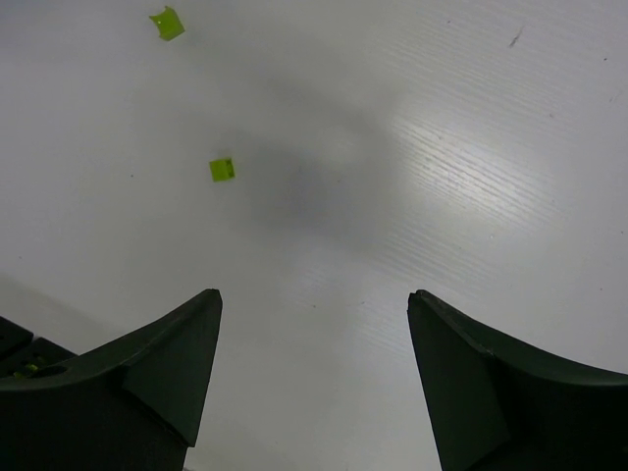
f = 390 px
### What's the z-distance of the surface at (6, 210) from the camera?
34.2 cm.

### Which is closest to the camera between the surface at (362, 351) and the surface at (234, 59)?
The surface at (234, 59).

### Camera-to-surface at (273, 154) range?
29.8 cm.

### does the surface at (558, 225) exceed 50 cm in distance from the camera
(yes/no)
No.

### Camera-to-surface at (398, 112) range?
27.9 cm.

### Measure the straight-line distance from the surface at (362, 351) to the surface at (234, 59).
25.7 cm.

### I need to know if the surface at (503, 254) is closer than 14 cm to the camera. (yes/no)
No.

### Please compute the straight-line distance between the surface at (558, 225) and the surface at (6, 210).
46.3 cm.

